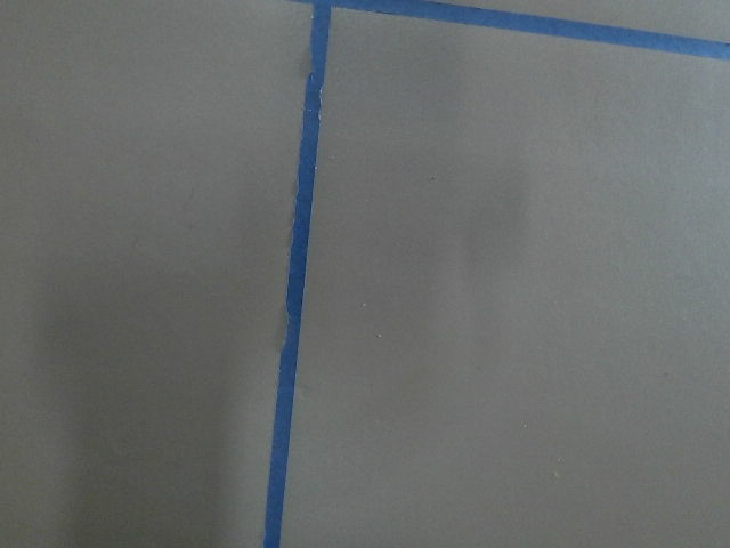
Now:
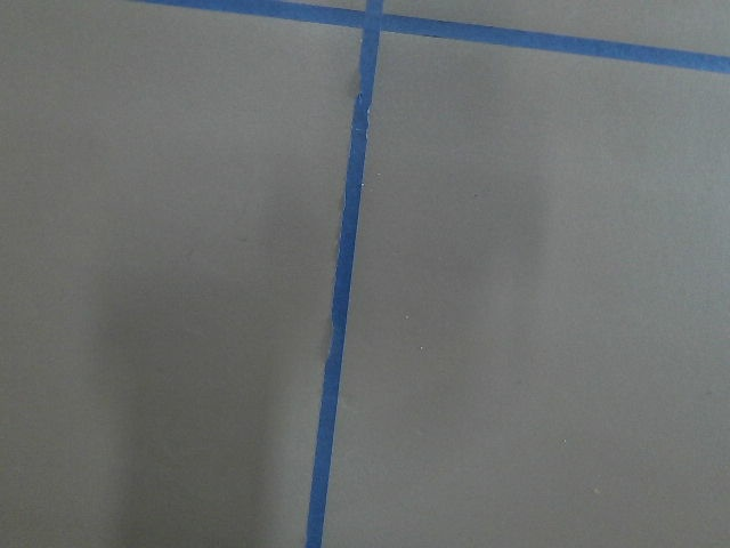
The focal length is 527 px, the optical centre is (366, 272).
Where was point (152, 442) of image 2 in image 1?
[99, 440]
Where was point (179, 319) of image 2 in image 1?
[125, 311]
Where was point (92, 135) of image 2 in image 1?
[26, 117]
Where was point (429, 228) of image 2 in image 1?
[385, 213]
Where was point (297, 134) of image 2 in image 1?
[246, 115]
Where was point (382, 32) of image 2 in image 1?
[334, 8]
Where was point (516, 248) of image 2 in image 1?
[474, 232]
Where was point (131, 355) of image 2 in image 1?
[74, 350]
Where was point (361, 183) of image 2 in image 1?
[314, 166]
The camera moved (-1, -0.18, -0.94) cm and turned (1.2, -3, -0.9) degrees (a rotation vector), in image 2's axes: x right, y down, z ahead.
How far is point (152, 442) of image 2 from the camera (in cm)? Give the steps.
Same point in image 1: (99, 440)
Lens distortion: small
Without the rotation = (99, 440) rotated by (-1.2, 3, 0.9) degrees = (129, 444)
Disparity in x = 129 - 152 = -23 px
Pixels from centre = 129 - 366 = -237 px
Depth = (focal length × move right - pixels from centre × move ahead) / disparity = (527 × (-1) - (-237) × (-0.94)) / (-23) = (-527 - 222.78) / (-23) = -749.78 / (-23) = 32.6 cm
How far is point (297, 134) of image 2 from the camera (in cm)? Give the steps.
Same point in image 1: (246, 115)
Lens distortion: small
Without the rotation = (246, 115) rotated by (-1.2, 3, 0.9) degrees = (278, 127)
Disparity in x = 278 - 297 = -19 px
Pixels from centre = 278 - 366 = -88 px
Depth = (focal length × move right - pixels from centre × move ahead) / disparity = (527 × (-1) - (-88) × (-0.94)) / (-19) = (-527 - 82.72) / (-19) = -609.72 / (-19) = 32.1 cm
